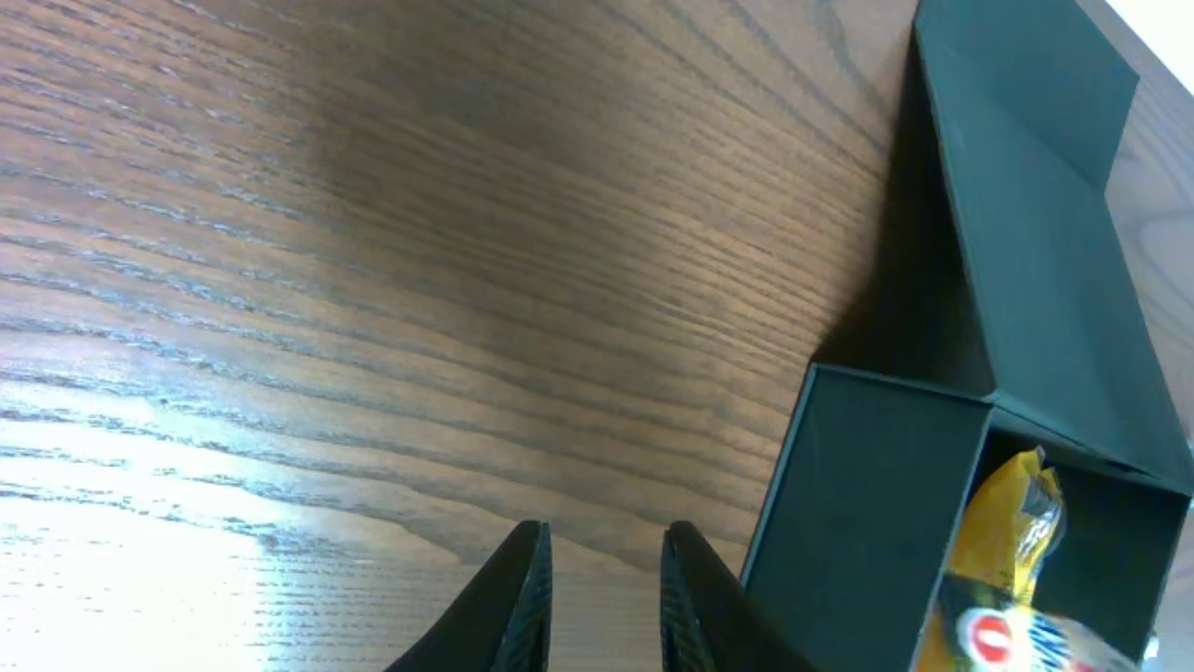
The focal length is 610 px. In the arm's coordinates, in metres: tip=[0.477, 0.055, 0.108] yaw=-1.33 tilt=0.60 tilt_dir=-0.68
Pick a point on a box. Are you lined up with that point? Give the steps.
Box: pixel (877, 504)
Spot straight below the gripper: (425, 406)
Error right in the picture: about 0.157 m
Error up in the picture: about -0.043 m
Picture right, in the arm's axes = (cos(yaw), sin(yaw)) = (cos(-1.33), sin(-1.33)) = (0.238, -0.971)
Picture up, in the arm's axes = (-sin(yaw), cos(yaw)) = (0.971, 0.238)
Move = error right * picture right + error up * picture up = 0.157 * (0.238, -0.971) + (-0.043) * (0.971, 0.238) = (-0.004, -0.163) m
Target = tip + move = (0.477, 0.055) + (-0.004, -0.163) = (0.473, -0.108) m
Length of the move = sqrt((-0.004)^2 + (-0.163)^2) = 0.163 m
Lined up (within 0.02 m)? 0.163 >= 0.02, so no
